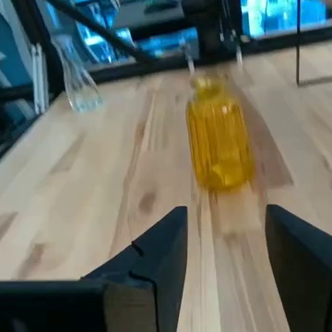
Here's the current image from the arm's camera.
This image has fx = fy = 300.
(1) Determine how far the end effector tips are from the yellow vase near <218, 138>. Answer in inches. Roughly is fine.
Solution: 7 in.
